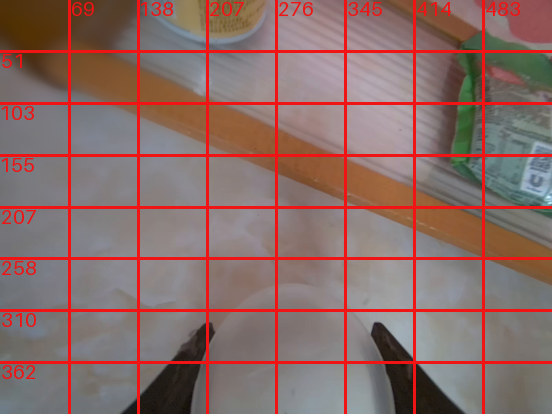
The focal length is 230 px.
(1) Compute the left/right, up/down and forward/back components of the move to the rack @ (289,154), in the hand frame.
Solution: 0.2 centimetres to the left, 5.4 centimetres up, 5.9 centimetres forward
